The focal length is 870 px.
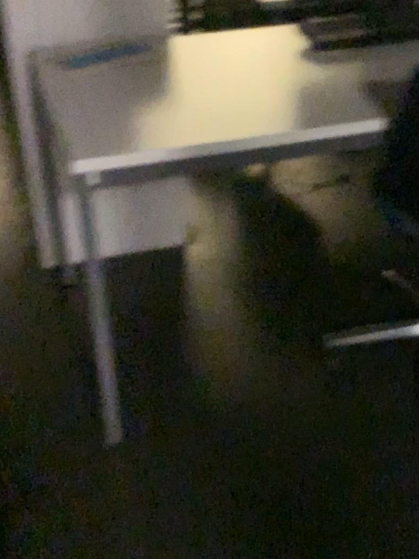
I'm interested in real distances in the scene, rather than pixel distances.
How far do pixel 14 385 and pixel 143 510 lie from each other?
573 mm

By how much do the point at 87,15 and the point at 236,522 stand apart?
4.72 ft

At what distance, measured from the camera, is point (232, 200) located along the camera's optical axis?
3128 mm

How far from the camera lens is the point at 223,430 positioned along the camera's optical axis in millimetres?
2102

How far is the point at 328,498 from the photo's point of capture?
6.21 feet

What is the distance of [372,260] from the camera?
2.72 metres

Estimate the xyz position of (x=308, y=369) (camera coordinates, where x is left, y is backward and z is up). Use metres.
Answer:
(-0.26, -2.28, -0.24)

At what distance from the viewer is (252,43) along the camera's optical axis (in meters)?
2.32

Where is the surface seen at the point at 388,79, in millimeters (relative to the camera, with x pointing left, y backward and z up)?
(-428, -2024, 476)

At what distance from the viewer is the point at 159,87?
6.71ft

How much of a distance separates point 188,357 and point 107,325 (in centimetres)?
28

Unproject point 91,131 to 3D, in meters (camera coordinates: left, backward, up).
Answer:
(0.24, -1.80, 0.31)

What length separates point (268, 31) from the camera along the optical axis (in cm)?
240

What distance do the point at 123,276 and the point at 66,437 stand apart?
28.2 inches

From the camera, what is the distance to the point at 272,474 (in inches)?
77.5

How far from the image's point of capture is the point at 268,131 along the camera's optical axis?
5.97 feet
